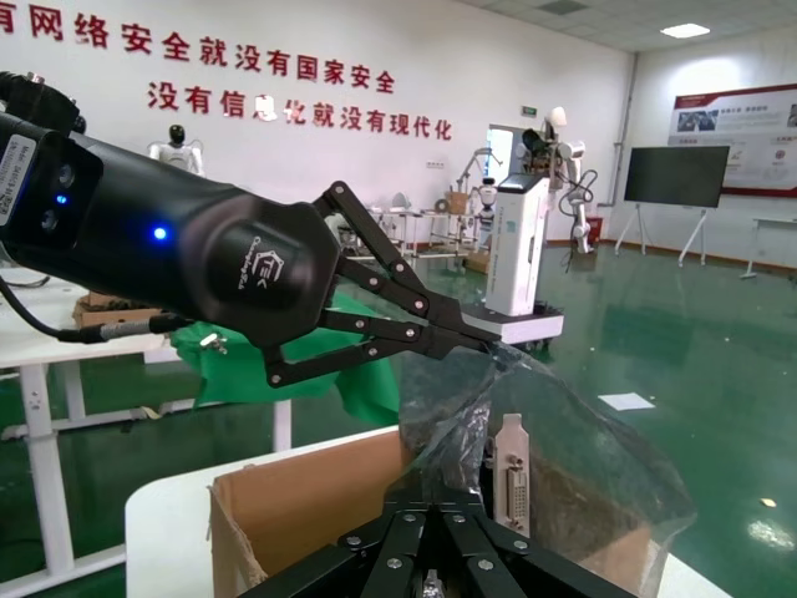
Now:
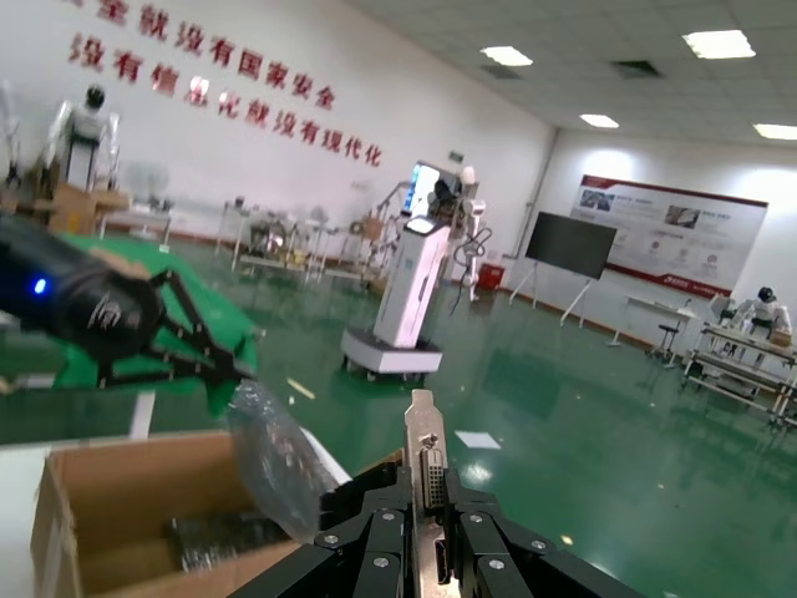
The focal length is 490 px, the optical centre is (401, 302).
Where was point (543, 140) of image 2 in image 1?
[622, 70]
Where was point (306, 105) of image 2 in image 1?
[368, 94]
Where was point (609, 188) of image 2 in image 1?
[710, 104]
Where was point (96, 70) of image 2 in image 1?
[173, 109]
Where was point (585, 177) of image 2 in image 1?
[679, 98]
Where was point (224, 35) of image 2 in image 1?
[277, 48]
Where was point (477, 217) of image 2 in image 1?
[577, 160]
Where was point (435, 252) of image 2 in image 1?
[537, 207]
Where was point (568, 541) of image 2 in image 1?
[771, 504]
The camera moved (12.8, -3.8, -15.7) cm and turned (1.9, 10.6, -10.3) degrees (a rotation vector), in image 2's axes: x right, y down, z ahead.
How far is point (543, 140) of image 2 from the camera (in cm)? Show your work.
Same point in image 1: (622, 70)
Lens distortion: small
With the camera's turn undone = (622, 70) rotated by (-1.9, -10.6, 10.3) degrees = (551, 136)
Shift in x = 551 − 543 = 8 px, too small to triangulate
Estimated depth ≈ 895.0 cm
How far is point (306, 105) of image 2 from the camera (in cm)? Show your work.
Same point in image 1: (368, 94)
Lens distortion: small
With the camera's turn undone = (368, 94) rotated by (-1.9, -10.6, 10.3) degrees = (314, 98)
Shift in x = 314 − 306 = 8 px, too small to triangulate
Estimated depth ≈ 666.6 cm
